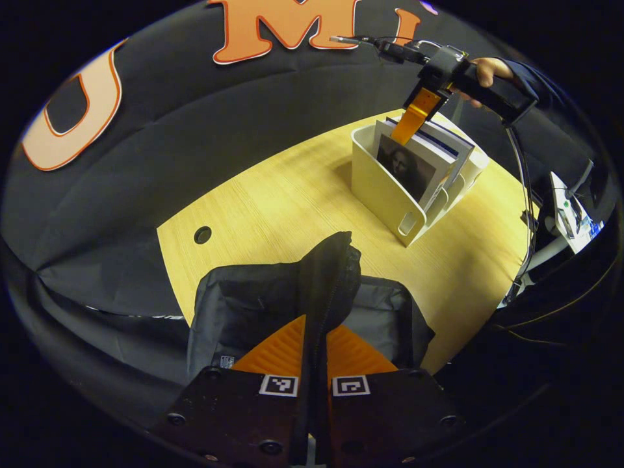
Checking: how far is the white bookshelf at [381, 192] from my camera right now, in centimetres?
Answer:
41.5 cm
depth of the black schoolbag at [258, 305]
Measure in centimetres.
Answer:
35.8 cm
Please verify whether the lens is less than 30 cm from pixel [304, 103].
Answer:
No
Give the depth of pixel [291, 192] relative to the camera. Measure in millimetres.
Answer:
557 mm
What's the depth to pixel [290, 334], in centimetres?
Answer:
11.0 cm
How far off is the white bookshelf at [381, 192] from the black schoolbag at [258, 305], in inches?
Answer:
14.1 in
